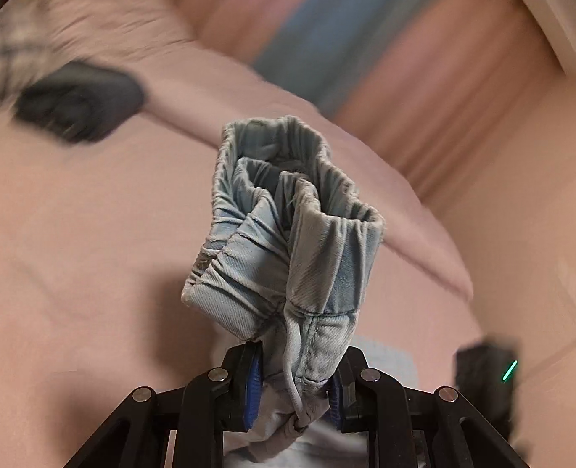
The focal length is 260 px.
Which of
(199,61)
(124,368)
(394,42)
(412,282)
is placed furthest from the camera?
(394,42)

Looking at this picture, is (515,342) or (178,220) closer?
(178,220)

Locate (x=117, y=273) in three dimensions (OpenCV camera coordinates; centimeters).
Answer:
(-17.3, 3.6, 22.5)

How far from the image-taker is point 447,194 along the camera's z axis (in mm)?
1418

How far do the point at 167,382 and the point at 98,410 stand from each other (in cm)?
7.0

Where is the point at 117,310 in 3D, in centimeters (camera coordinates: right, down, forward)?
(-15.9, 6.6, 19.9)

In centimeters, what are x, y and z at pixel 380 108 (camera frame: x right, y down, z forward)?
(49.0, -69.7, 126.3)

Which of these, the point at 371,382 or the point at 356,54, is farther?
the point at 356,54

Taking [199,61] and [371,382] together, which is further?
[199,61]

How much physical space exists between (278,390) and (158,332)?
165 mm

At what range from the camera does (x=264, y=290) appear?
0.10 metres

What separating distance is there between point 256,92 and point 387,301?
878 mm

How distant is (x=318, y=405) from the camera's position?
0.296ft

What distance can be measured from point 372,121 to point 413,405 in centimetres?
148.2

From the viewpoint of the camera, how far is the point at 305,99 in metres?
1.28

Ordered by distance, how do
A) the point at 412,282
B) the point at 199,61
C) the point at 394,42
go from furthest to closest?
the point at 394,42 > the point at 199,61 > the point at 412,282

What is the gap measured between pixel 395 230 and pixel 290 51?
1088 millimetres

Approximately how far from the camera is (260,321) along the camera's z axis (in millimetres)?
103

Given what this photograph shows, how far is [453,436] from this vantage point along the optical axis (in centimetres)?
4.2

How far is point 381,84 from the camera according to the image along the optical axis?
3.906ft

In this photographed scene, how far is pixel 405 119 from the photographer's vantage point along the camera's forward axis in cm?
127.1

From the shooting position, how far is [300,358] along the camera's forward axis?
0.287ft

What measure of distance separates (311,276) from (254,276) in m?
0.03
